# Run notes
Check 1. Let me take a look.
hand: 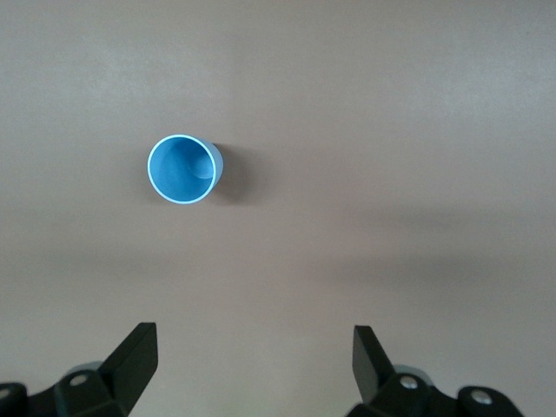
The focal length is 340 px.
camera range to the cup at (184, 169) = 47 centimetres.
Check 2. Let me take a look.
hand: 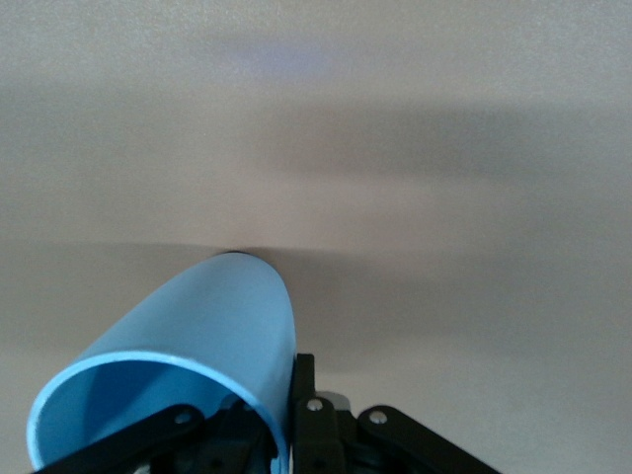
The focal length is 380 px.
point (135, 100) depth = 17 centimetres.
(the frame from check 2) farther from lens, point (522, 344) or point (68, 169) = Point (522, 344).
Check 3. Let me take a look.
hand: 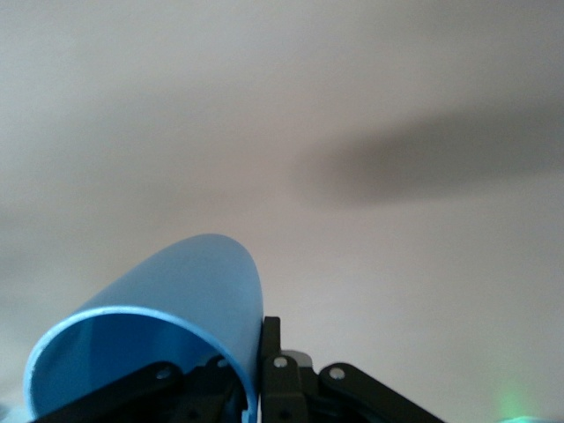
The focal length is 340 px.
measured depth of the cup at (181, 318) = 10 centimetres.
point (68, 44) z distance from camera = 32 centimetres.
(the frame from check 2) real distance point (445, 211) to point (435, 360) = 10 centimetres.
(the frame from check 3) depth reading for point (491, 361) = 45 centimetres.
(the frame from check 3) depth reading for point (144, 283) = 11 centimetres.
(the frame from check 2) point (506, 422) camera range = 25 centimetres.
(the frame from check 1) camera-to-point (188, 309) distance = 53 centimetres.
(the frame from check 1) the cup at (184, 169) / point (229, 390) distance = 38 centimetres.
